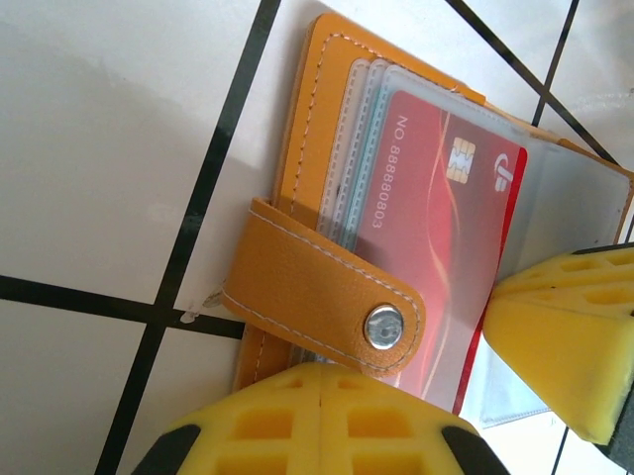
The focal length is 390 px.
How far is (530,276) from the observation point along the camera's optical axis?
0.120 metres

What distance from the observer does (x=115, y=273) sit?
0.242 feet

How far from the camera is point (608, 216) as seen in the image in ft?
0.486

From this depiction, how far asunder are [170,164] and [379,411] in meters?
0.061

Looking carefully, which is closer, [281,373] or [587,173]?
[281,373]

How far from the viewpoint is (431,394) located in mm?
113

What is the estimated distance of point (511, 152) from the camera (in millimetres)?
113

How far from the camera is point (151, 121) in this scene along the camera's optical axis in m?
0.073

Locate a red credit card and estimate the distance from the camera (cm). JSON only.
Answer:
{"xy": [436, 229], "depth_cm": 10.2}

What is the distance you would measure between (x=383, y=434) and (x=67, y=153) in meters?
0.076

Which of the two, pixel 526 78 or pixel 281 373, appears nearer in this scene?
pixel 281 373

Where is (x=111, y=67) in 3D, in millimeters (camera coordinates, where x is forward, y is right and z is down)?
(68, -36, -30)

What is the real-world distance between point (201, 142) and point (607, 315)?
0.320 ft

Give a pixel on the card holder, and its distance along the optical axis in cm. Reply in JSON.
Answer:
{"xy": [305, 129], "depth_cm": 8.5}

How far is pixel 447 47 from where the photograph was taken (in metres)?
0.108

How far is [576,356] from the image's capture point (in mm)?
94

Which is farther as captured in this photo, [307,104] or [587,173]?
[587,173]

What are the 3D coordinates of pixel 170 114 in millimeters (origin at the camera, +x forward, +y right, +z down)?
(75, -28, -24)
